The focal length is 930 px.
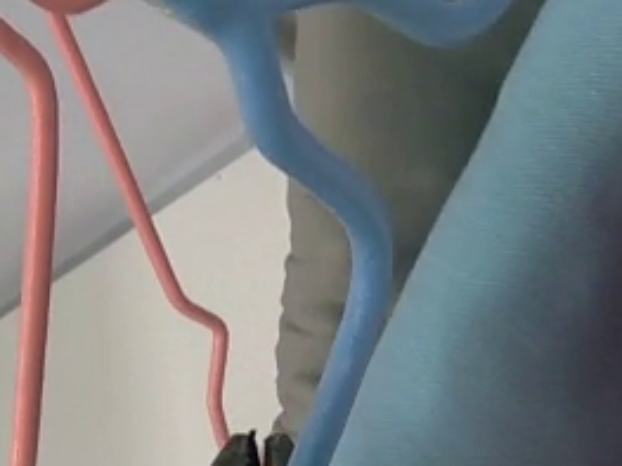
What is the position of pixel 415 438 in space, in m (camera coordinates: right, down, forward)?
(0.023, 0.045, 0.202)

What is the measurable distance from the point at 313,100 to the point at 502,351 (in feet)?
0.339

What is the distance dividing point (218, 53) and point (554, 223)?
42.0 centimetres

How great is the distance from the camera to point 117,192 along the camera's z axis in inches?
28.20

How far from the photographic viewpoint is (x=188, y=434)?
64.3 cm

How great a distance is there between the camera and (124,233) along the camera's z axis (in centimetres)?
74.7

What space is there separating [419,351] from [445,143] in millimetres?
97

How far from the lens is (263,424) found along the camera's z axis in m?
0.597

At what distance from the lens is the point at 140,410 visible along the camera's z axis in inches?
26.82

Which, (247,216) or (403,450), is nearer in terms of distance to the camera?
(403,450)

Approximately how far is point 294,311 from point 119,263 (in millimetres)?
479

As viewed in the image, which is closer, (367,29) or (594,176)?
(594,176)

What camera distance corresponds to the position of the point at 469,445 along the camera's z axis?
7.98 inches

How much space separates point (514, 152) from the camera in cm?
21.0

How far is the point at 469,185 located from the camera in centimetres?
21.5

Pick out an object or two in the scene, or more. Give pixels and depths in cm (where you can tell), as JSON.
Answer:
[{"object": "blue hanger", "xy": [263, 100]}, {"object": "light-blue trousers", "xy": [587, 223], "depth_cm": 21.0}, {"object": "pink hanger", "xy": [31, 270]}]

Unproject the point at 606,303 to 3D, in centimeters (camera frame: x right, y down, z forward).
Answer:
(6.8, 1.7, 21.6)
